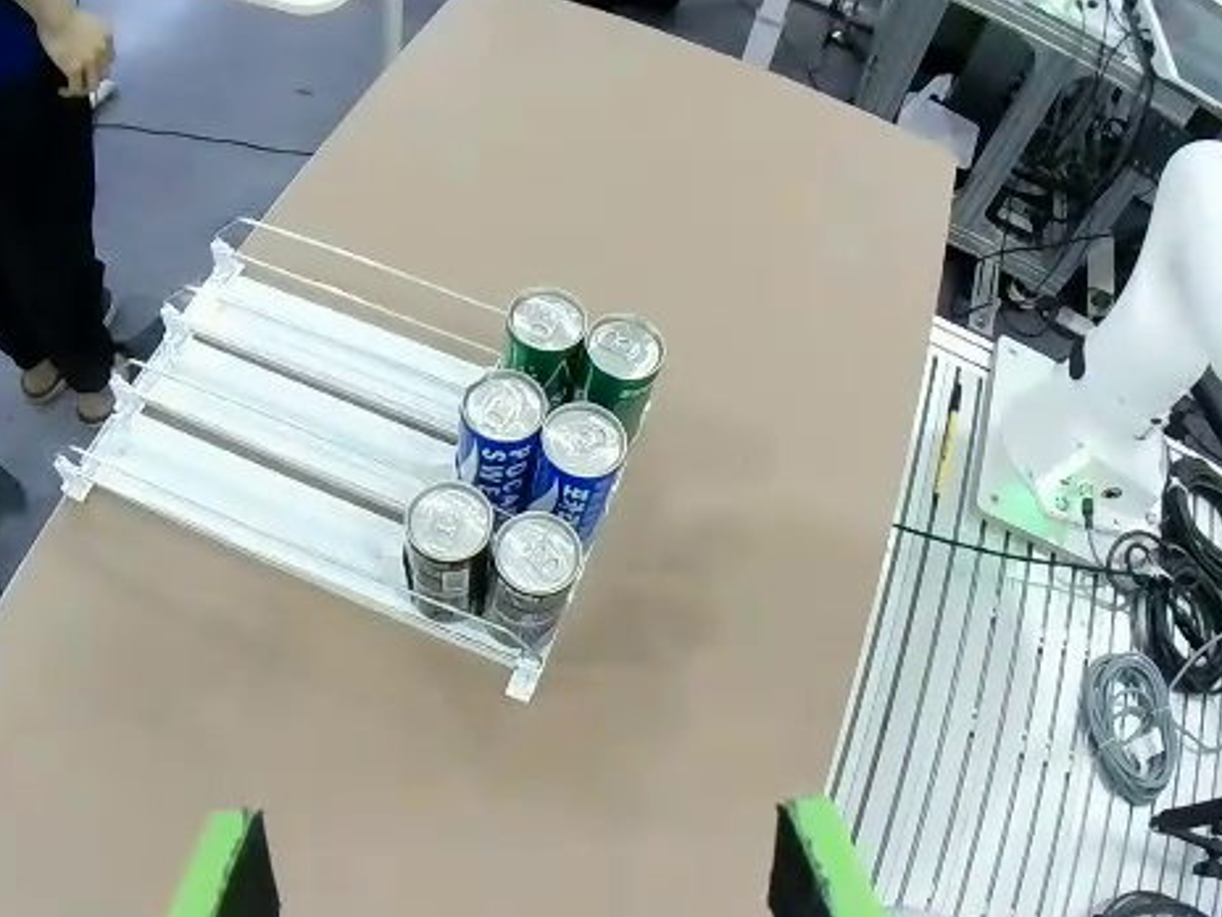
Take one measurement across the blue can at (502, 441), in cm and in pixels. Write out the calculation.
Actual span ≈ 4.7 cm
Edges: (461, 432), (538, 449)
Apparent span = sqrt((538 - 461)^2 + (449 - 432)^2) = 79 px
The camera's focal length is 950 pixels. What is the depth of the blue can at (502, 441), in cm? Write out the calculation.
Depth = focal length * actual span / apparent span = 950 * 4.7 / 79 = 56.5 cm
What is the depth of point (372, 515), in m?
0.675
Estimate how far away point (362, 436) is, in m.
0.700
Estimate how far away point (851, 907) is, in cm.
11.1
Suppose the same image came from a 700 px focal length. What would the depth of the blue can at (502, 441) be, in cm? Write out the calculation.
Depth = focal length * actual span / apparent span = 700 * 4.7 / 79 = 41.6 cm
